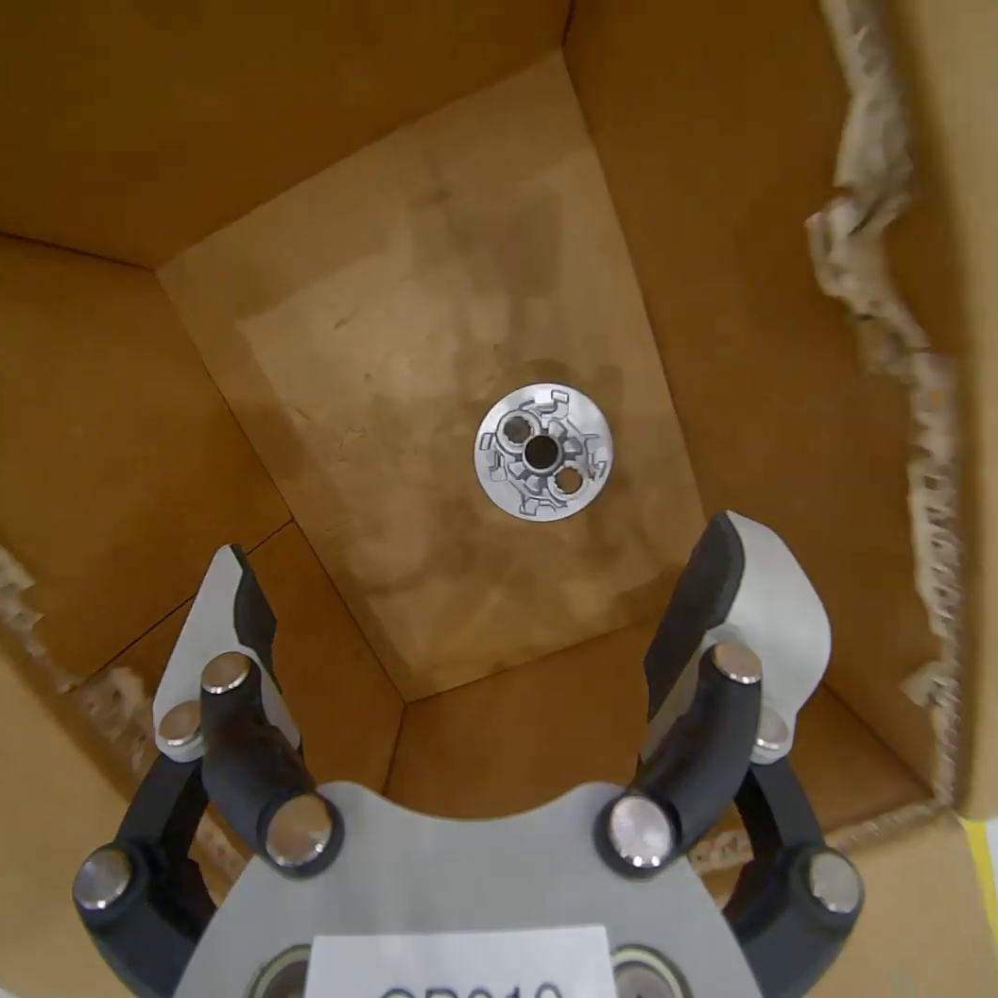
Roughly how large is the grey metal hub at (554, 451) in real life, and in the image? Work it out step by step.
Real size ≈ 6.0 cm
Endpoints: (474, 451), (612, 451)
Size in pixels = 612 - 474 = 138 px
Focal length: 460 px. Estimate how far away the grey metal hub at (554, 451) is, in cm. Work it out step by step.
Depth = focal length × real size / size in pixels = 460 × 6.0 / 138 = 20.0 cm
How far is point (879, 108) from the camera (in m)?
0.080
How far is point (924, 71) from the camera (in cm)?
7.3
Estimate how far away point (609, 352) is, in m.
0.238
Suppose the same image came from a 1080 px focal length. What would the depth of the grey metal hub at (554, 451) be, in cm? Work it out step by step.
Depth = focal length × real size / size in pixels = 1080 × 6.0 / 138 = 47.0 cm
